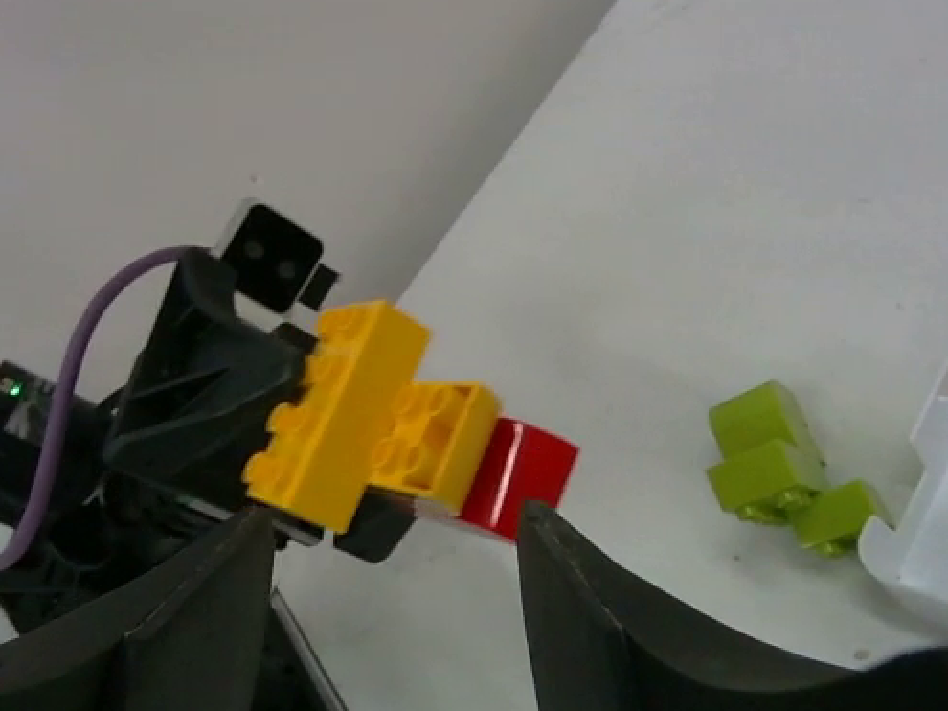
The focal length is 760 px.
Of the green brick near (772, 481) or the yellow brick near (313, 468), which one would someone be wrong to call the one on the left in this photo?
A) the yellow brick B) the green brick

B) the green brick

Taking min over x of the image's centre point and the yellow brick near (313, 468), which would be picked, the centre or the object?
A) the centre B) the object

B) the object

